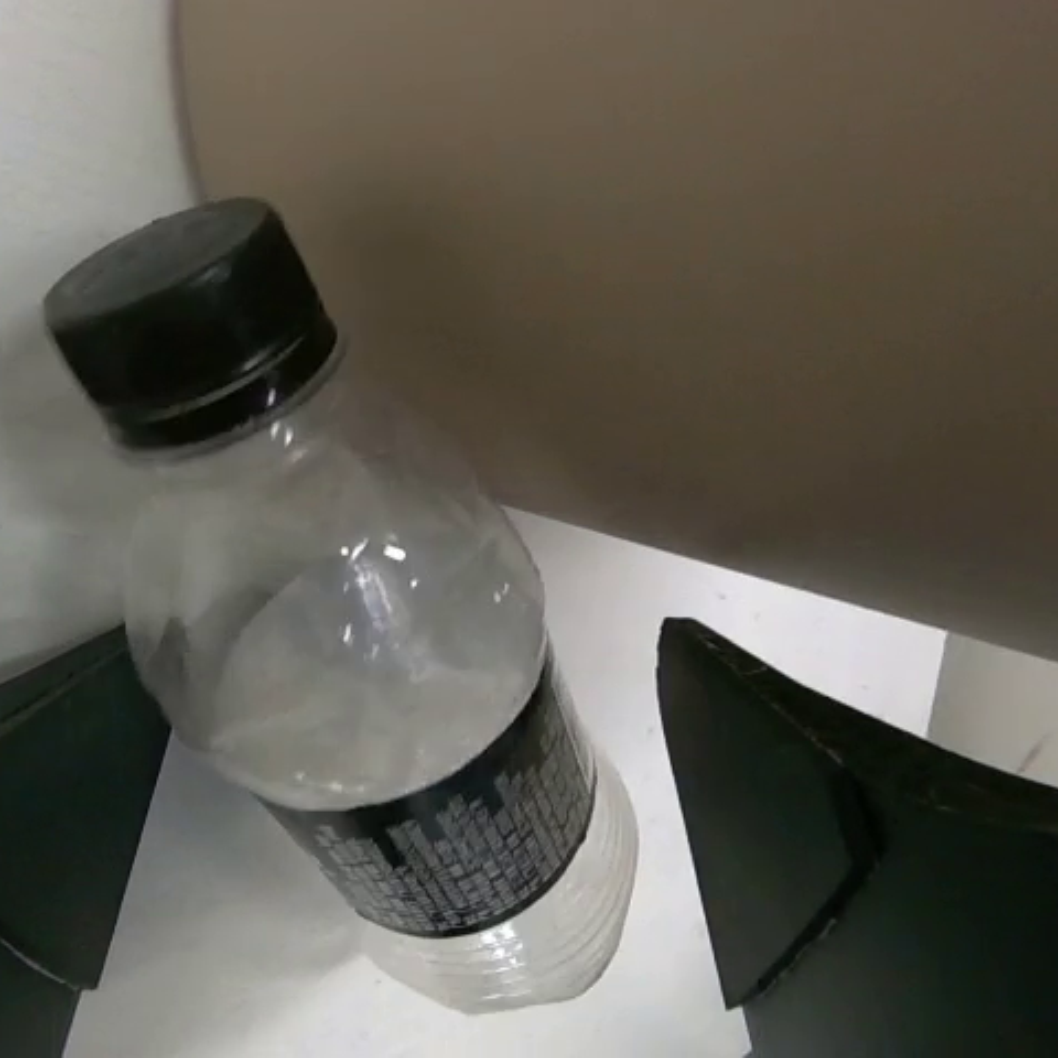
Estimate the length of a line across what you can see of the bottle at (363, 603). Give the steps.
Real span ≈ 5.2 cm
Edges: (184, 739), (493, 505)
Span in the image = √((493 − 184)² + (739 − 505)²) = 388 px
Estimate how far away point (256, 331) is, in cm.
9.3
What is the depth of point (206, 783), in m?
0.166
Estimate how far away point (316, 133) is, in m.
0.119
